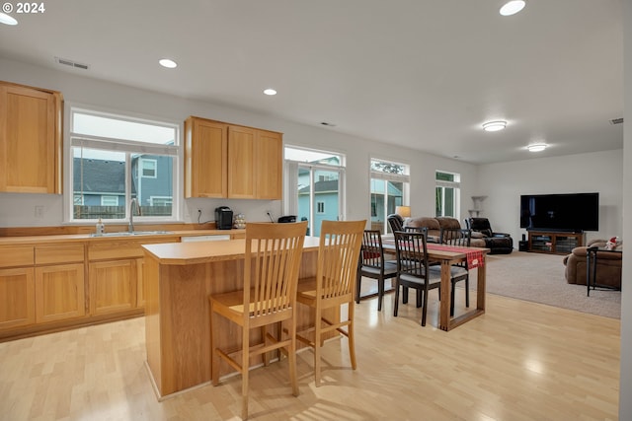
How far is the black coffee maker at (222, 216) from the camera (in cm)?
439.1
